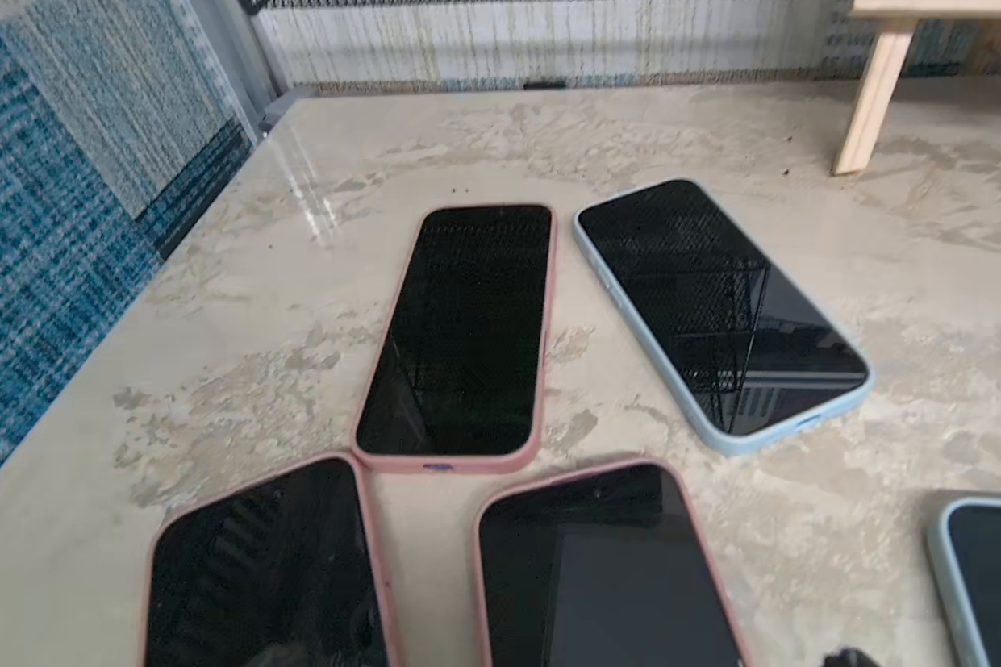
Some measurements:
What distance is the blue-cased phone @ <723, 316> from the camera at? About 23.2 cm.
What distance is the pink-cased phone @ <462, 333> from the camera at? About 23.8 cm.
Tell me if the pink-cased phone @ <462, 333> would slide into a 4 cm opening without touching the sides. No.
